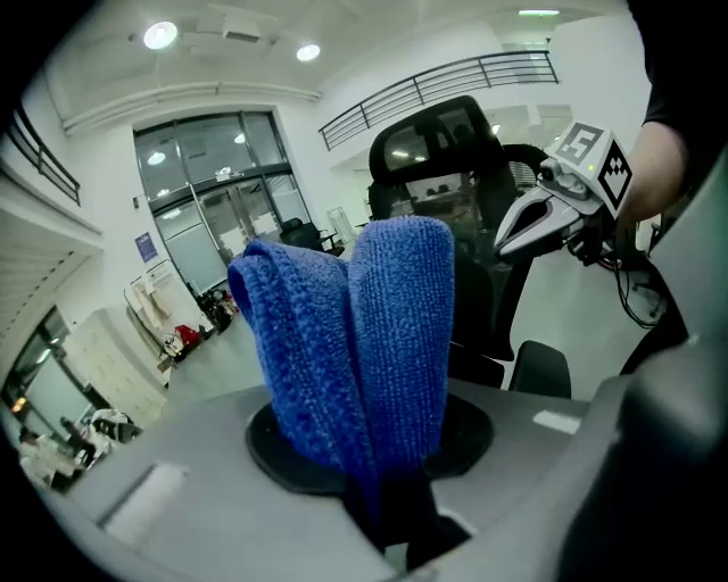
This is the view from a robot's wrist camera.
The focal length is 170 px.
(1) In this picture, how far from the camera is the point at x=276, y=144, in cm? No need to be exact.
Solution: Maybe 364 cm.
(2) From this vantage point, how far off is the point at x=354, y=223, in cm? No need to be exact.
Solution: It's about 600 cm away.
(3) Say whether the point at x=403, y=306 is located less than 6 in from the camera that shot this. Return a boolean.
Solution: true
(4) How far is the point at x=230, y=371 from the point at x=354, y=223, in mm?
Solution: 5638 mm or so.
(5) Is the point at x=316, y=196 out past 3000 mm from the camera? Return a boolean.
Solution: true
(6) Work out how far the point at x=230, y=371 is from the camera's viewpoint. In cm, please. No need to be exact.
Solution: 157 cm, roughly.
